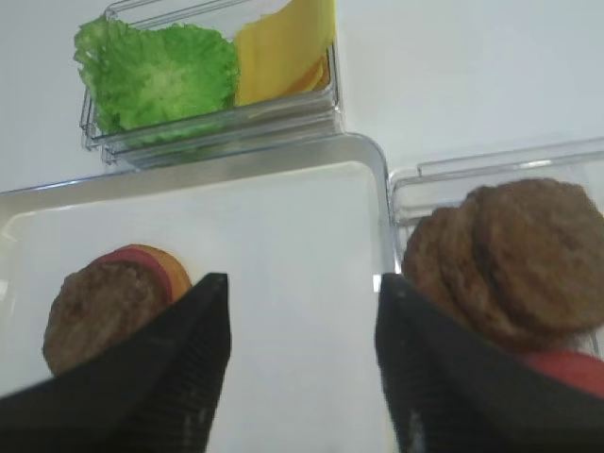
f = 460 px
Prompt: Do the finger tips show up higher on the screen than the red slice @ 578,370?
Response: Yes

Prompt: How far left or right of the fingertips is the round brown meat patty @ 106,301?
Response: 13.7 centimeters to the left

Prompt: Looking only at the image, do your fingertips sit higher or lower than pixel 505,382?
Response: Higher

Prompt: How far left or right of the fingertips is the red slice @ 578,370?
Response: 14.8 centimeters to the right

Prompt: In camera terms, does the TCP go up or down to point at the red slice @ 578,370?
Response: Down

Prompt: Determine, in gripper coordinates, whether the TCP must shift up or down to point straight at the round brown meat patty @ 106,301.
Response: Down

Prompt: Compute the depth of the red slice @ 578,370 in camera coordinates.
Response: 25.0 centimeters

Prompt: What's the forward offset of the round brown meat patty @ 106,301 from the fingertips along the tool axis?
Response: 17.3 centimeters

